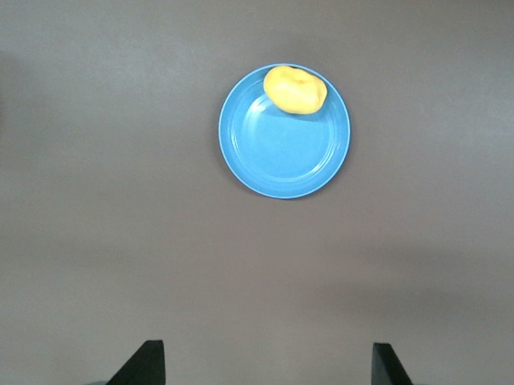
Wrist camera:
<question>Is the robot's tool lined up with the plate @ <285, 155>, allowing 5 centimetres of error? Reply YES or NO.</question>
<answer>NO</answer>
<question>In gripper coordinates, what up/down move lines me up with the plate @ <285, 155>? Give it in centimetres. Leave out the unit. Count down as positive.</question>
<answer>-11.7</answer>
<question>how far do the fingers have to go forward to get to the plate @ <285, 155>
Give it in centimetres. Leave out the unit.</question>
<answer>41.3</answer>
